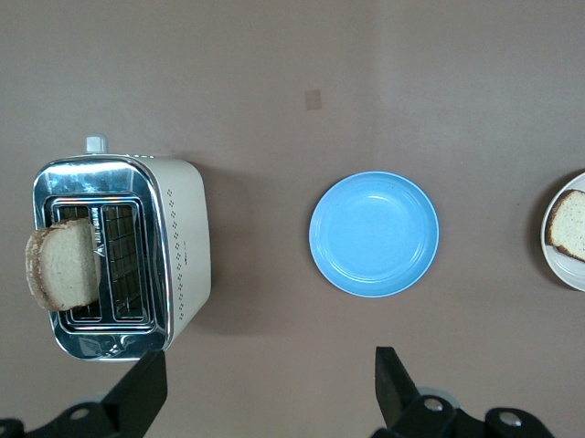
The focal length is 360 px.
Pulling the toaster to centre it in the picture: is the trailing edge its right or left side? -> left
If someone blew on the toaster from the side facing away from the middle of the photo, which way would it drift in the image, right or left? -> right
